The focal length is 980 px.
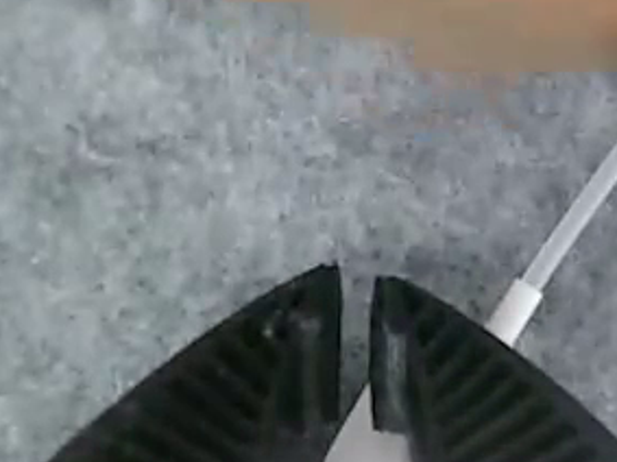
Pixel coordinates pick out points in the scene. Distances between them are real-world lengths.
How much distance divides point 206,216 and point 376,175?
23mm

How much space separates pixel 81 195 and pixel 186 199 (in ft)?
0.042

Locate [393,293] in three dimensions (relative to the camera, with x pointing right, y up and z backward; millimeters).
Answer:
(11, -8, -124)

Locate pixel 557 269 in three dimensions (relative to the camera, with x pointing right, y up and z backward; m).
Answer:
(0.036, -0.006, -0.142)

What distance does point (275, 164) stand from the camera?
0.435 ft

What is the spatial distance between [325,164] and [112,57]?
0.101ft

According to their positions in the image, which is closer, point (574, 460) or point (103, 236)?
point (574, 460)

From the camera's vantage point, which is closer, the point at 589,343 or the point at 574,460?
the point at 574,460

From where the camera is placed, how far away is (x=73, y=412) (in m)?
0.131

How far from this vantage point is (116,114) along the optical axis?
0.128m

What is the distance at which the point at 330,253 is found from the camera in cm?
13.5

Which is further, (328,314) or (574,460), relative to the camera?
(328,314)

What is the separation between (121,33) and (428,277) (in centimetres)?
5.3

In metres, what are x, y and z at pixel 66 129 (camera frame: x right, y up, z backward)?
(-0.030, 0.013, -0.127)

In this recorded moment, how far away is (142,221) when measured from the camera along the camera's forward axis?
0.130 metres

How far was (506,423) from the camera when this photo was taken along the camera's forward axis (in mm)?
102

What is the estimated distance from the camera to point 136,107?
0.422 ft

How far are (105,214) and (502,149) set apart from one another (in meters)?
0.055

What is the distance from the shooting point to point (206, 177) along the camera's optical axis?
0.430 feet

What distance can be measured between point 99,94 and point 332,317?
41 millimetres

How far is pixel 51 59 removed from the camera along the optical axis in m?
0.126
